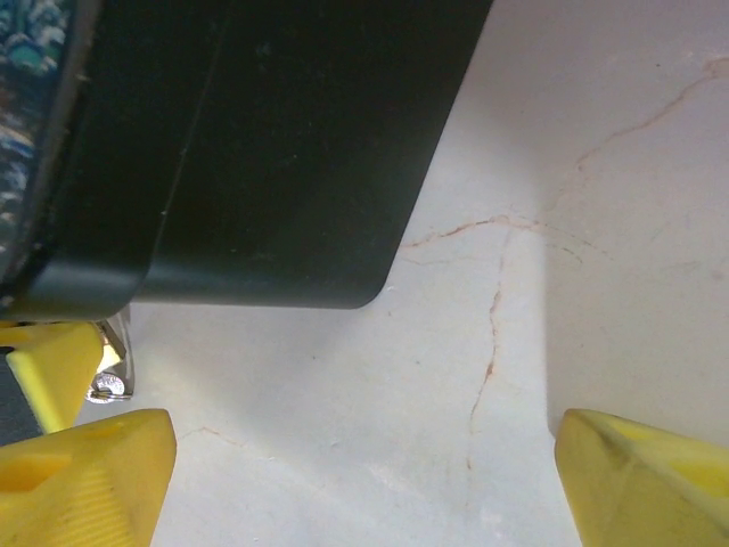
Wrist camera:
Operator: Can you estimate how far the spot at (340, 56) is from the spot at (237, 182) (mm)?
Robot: 29mm
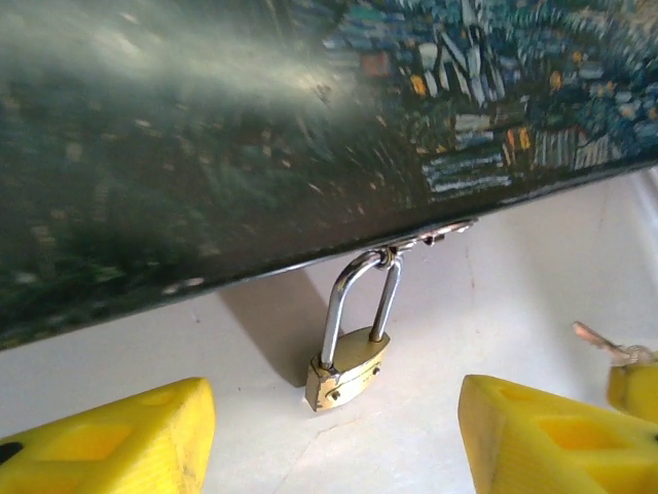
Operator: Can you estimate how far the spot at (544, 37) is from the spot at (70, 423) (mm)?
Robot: 134mm
